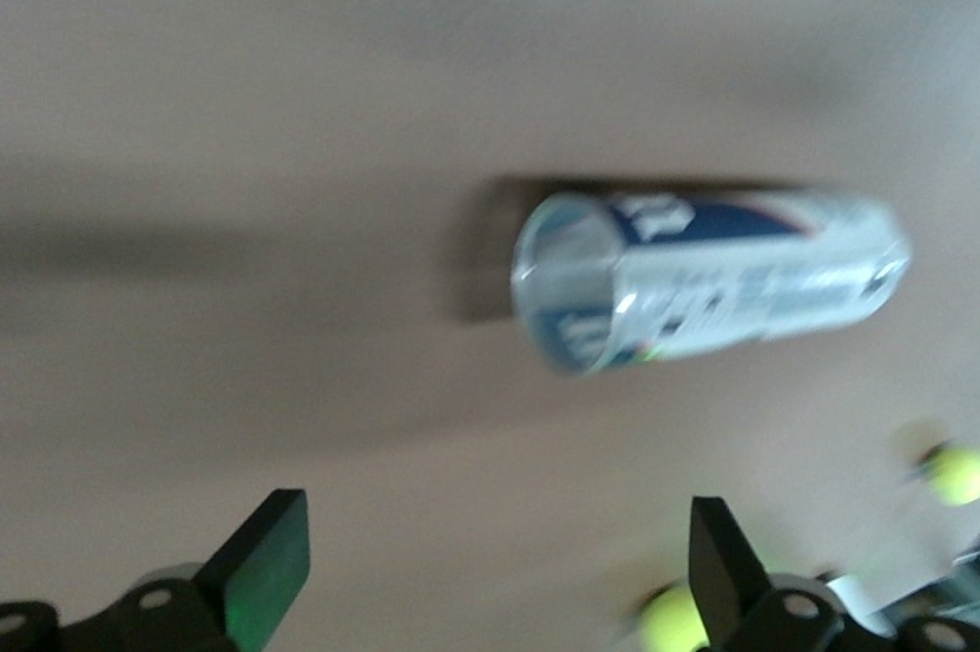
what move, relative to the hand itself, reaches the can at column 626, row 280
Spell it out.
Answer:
Right: four centimetres / up: six centimetres / forward: nine centimetres
